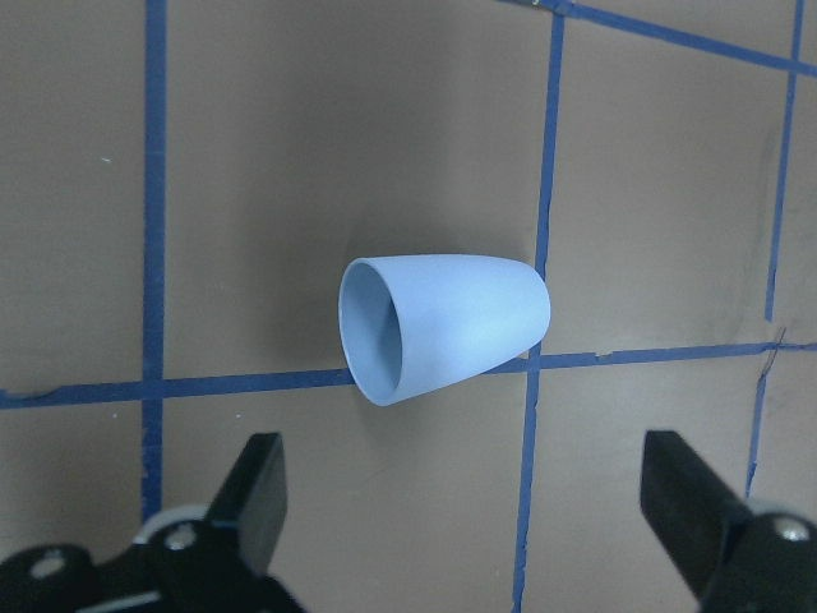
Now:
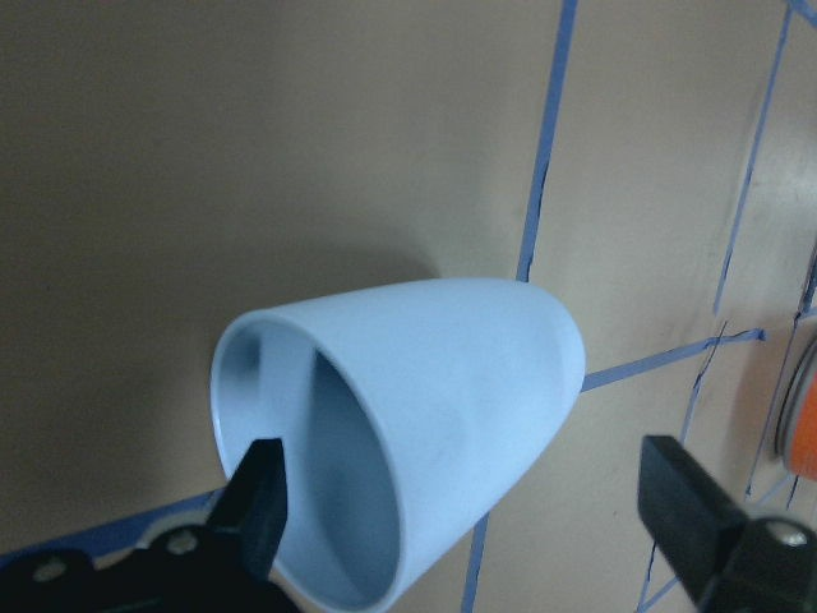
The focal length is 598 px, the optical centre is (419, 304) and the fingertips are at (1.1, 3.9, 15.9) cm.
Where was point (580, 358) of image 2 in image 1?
[537, 311]
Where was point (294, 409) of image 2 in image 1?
[377, 314]
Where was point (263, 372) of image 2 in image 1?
[364, 294]
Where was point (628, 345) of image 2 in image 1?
[660, 334]
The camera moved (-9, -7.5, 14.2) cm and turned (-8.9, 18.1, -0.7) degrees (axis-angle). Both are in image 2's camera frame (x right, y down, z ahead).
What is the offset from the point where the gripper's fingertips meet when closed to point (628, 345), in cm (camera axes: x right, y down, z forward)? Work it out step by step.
Same point in image 1: (660, 334)
Lens distortion: small
With the camera's turn undone = (660, 334) rotated by (8.9, -18.1, 0.7) degrees = (460, 243)
Parallax in x = 460 − 628 = -168 px
Pixels from centre = 460 − 419 = 41 px
Depth = (focal length × move right − pixels from centre × move ahead) / parallax = (598 × (-9) − 41 × 14.2) / (-168) = (-5382 − 582.2) / (-168) = -5964.2 / (-168) = 35.5 cm
Right of the camera = (x − centre x) × depth / focal length = (628 − 419) × 35.5 / 598 = 12.4 cm
Down from the camera = (y − centre y) × depth / focal length = (345 − 304) × 35.5 / 598 = 2.4 cm
Offset = (right, down, depth) − fingertips = (12.4, 2.4, 35.5) − (1.1, 3.9, 15.9) = (11.3, -1.5, 19.6) cm
Between the fingers? no
